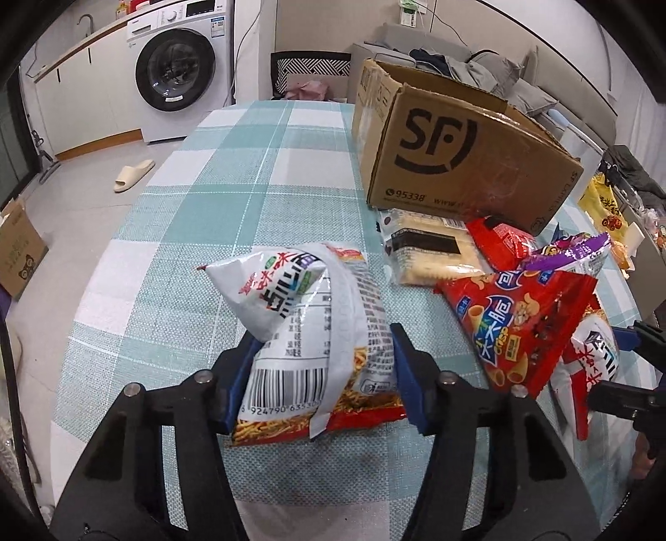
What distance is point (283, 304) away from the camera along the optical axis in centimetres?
8.7

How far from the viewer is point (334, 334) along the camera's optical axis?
8.7 centimetres

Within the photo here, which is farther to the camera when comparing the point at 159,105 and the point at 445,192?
the point at 159,105

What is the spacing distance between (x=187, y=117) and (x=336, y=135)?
1.44 meters

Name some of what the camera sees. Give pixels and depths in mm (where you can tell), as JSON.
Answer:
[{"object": "box", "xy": [462, 158], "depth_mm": 172}, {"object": "washer", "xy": [179, 71], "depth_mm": 1067}, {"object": "sofa", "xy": [491, 67]}, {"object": "pale cracker pack", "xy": [429, 254], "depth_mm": 175}, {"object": "checked worktop", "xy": [233, 175], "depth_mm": 249}, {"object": "noodle bag", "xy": [316, 333], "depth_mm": 84}]

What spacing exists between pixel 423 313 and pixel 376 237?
0.243 ft

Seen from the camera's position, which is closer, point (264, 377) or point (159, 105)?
point (264, 377)

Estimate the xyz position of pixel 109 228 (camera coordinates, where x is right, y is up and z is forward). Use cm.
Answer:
(-98.5, 14.8, 84.9)

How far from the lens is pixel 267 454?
0.10m

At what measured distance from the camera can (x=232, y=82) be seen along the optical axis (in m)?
1.16

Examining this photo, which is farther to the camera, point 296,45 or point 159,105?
point 296,45

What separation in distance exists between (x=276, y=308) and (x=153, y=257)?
5.99 inches

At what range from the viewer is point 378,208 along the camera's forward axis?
8.82 inches

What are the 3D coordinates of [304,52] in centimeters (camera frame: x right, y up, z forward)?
(-16.0, 151.0, 139.8)

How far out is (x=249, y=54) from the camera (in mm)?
1028

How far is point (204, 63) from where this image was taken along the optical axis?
37.99 inches

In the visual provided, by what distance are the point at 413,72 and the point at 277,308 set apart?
32.6 centimetres

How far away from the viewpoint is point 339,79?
157.2cm
